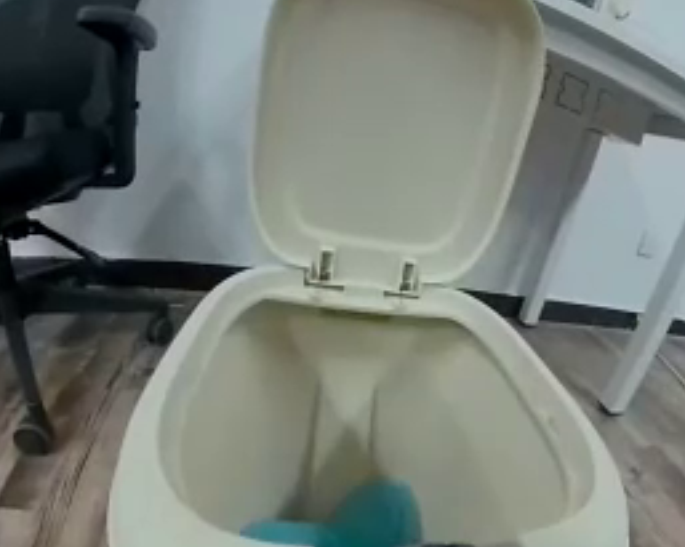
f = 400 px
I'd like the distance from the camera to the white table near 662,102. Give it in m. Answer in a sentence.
In this image, the depth of the white table near 662,102 is roughly 0.540 m.
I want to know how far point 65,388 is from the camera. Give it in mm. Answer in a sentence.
From the lens, point 65,388 is about 727 mm away.
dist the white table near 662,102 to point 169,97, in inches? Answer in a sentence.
The segment joining the white table near 662,102 and point 169,97 has a length of 42.4 in.
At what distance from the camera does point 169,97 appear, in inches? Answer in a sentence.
From the viewpoint of this photo, point 169,97 is 39.8 in away.
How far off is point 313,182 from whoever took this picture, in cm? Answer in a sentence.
The camera is separated from point 313,182 by 29.7 cm.
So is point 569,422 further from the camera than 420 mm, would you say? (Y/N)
N.
